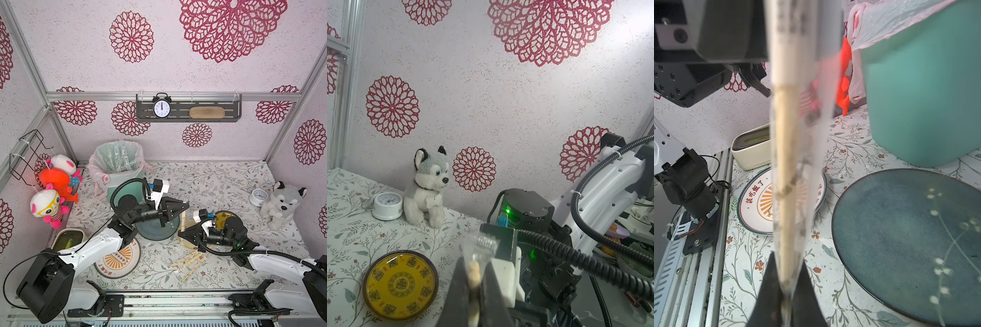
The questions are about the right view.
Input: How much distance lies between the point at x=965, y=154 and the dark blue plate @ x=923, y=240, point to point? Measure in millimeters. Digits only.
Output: 209
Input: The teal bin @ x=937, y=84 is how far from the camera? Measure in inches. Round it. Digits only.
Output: 12
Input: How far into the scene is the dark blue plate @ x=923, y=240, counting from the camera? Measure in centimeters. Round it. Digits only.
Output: 28
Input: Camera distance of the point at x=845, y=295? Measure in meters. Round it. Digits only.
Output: 0.25
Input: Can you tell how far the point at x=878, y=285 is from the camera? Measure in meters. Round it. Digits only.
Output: 0.23
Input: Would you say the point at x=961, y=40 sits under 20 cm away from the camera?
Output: no
